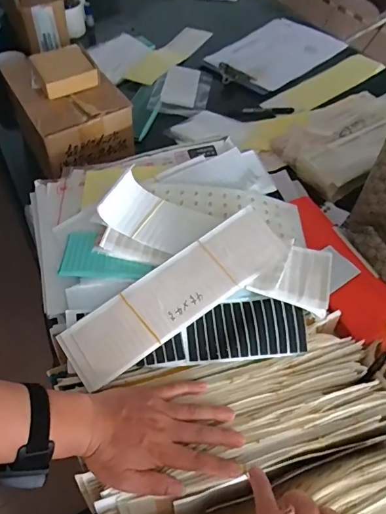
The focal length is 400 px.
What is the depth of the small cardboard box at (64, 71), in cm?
72.6
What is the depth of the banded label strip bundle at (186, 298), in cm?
49.6
